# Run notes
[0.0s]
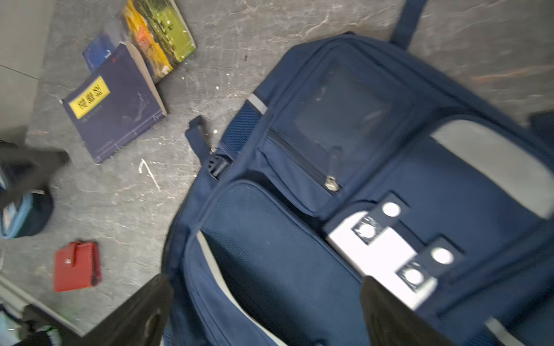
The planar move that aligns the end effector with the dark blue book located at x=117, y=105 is 26.5 cm to the left and 3.3 cm up.
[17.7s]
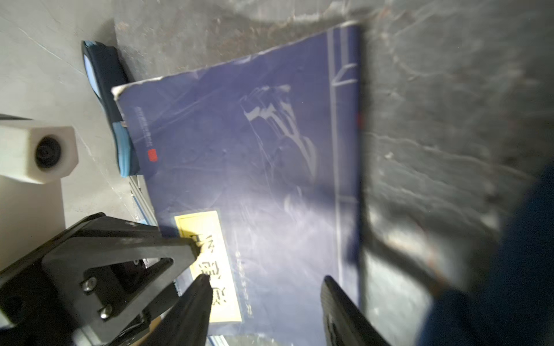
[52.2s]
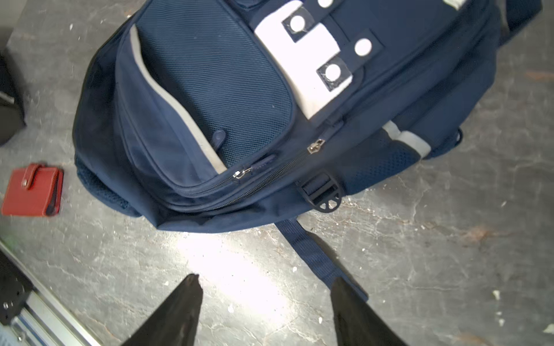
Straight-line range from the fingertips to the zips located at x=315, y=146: 12.9 cm.
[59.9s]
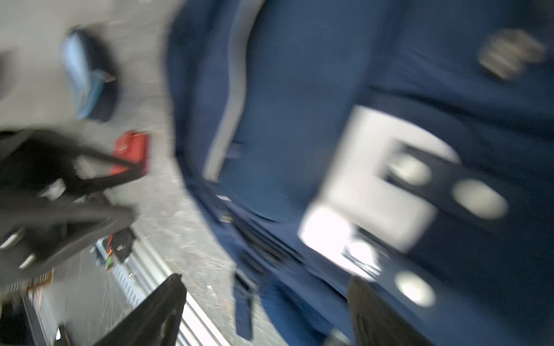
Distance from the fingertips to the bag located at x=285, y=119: 11.2 cm.
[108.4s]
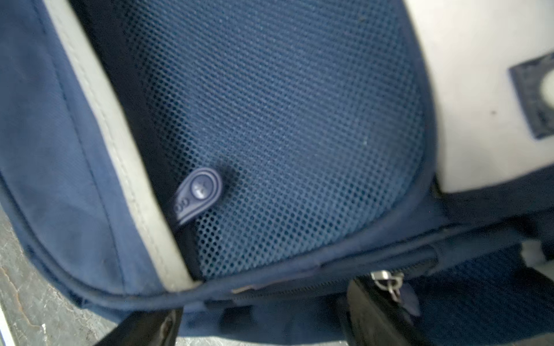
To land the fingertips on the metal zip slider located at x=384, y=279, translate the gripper 4.9 cm to the right, 1.7 cm up and 1.1 cm back.
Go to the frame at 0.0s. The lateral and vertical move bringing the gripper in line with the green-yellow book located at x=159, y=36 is 18.5 cm to the left and 13.6 cm up.
